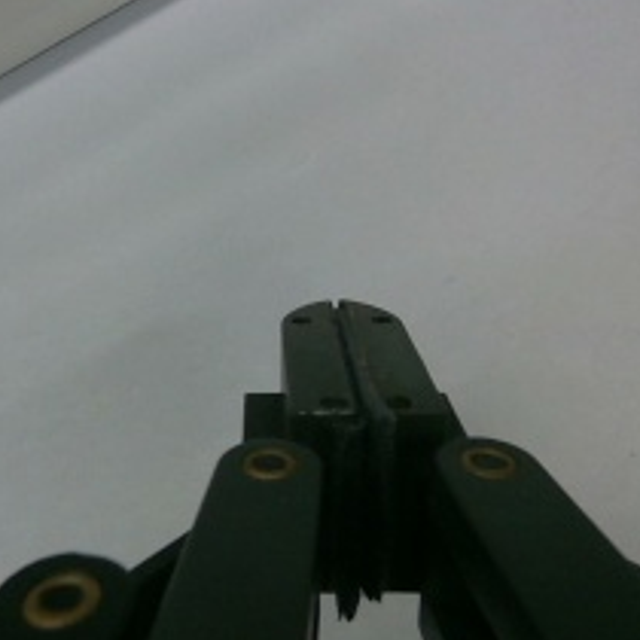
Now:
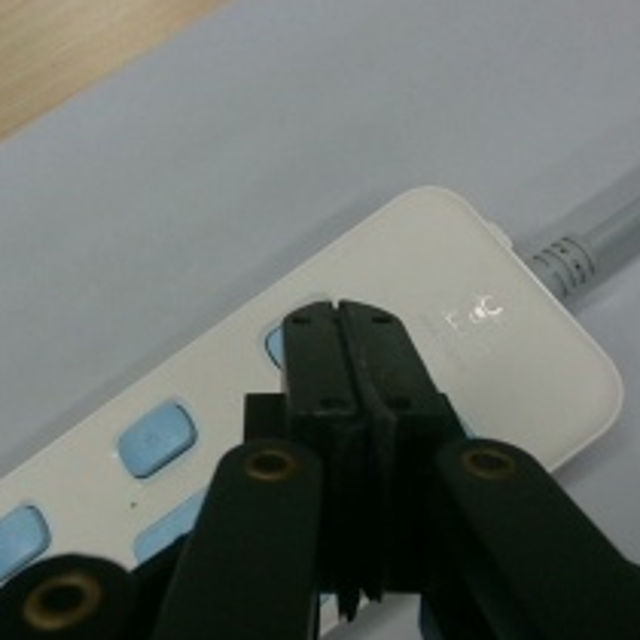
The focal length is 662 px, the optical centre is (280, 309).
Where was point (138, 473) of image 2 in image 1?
out of view
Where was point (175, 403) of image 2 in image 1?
out of view
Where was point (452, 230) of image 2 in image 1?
out of view
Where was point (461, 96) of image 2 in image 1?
out of view
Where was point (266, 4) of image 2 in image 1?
out of view
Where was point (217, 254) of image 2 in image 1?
out of view
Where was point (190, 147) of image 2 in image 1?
out of view
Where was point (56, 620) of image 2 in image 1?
on the gripper
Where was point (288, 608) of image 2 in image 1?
on the gripper
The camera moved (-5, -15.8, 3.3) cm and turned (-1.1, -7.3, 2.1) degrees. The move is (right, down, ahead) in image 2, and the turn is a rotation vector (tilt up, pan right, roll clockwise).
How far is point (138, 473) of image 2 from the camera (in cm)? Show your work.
Same point in image 1: out of view, so can't triangulate
Depth by eye ~ 15.3 cm
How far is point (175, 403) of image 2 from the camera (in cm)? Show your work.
Same point in image 1: out of view, so can't triangulate
Depth by eye ~ 15.7 cm
